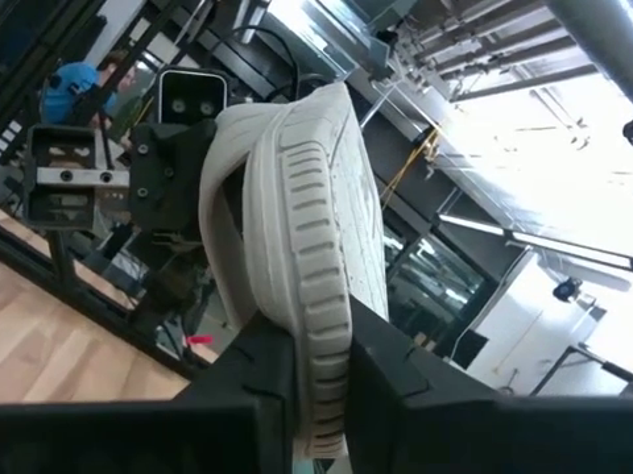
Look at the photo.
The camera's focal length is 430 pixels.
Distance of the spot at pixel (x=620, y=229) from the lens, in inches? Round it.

147

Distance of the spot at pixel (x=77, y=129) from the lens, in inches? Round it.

9

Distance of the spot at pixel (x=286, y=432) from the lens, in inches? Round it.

3

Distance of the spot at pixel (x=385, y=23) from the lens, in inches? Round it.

112

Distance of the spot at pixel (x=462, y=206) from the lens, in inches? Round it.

193

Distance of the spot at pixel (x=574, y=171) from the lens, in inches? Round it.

147

